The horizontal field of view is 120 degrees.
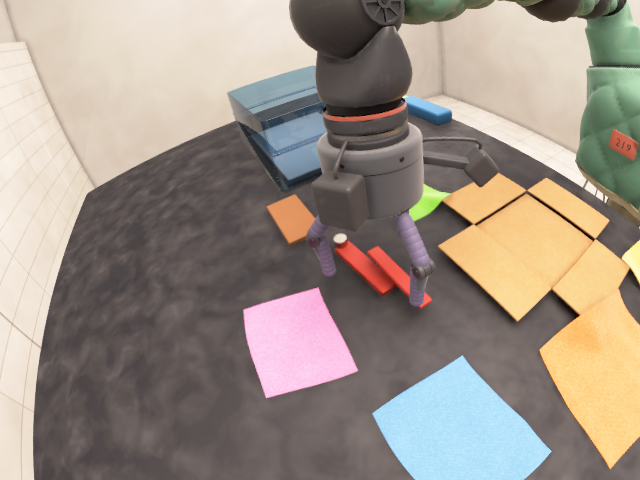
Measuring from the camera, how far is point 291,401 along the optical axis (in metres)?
0.251

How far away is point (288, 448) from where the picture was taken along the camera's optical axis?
0.218 meters

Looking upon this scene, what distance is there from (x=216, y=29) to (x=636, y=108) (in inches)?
86.58

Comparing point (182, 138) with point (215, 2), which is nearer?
point (215, 2)

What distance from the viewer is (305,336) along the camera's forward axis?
299 mm

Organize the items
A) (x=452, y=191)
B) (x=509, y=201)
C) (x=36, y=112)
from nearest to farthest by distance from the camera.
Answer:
(x=509, y=201), (x=452, y=191), (x=36, y=112)

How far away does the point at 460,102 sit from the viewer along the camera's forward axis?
2574 mm

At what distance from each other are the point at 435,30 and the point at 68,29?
3.014m

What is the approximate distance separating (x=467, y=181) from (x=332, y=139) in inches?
12.37

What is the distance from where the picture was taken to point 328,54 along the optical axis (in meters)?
0.178

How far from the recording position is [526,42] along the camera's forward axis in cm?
160.7

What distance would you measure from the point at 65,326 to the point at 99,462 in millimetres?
250

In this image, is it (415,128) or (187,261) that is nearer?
(415,128)

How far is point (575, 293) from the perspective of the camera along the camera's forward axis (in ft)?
0.817

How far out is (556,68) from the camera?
4.923 ft

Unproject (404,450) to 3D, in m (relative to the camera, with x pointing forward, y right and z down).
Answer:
(0.200, 0.068, 0.170)

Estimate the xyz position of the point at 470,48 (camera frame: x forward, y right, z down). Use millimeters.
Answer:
(2131, 1344, -1710)

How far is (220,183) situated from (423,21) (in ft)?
1.548

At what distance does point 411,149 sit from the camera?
0.199m

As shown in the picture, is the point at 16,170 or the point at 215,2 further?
the point at 215,2

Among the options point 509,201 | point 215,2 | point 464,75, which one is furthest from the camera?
point 464,75

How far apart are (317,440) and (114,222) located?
0.587 meters

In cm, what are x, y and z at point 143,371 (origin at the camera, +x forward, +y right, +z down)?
(29.1, -20.4, 15.2)
